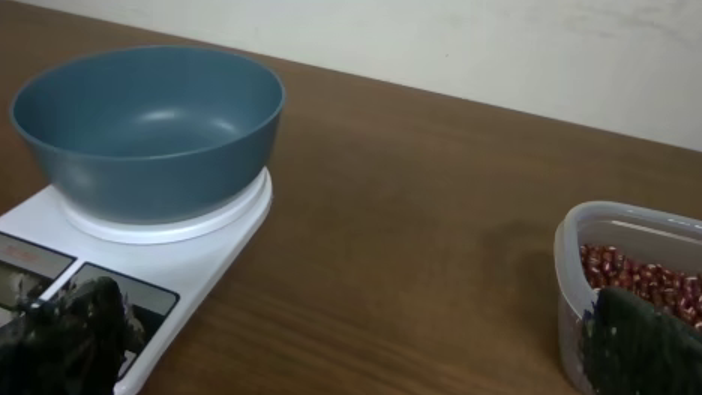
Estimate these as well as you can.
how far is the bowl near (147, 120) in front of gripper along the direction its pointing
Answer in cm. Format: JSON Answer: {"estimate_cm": 28.8}
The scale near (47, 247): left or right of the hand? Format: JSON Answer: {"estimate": "left"}
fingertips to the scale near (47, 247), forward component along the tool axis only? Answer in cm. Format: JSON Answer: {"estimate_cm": 17.2}
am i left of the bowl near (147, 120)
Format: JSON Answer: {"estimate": false}
